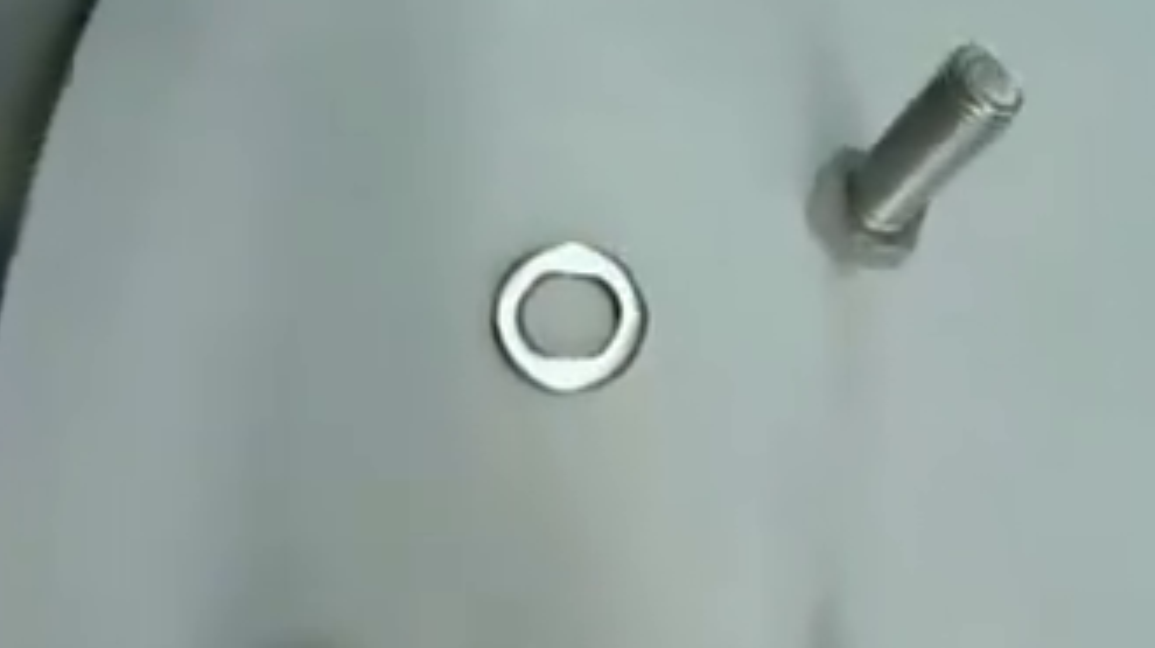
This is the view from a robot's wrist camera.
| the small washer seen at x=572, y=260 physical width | 3.4 cm |
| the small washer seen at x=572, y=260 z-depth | 17.4 cm |
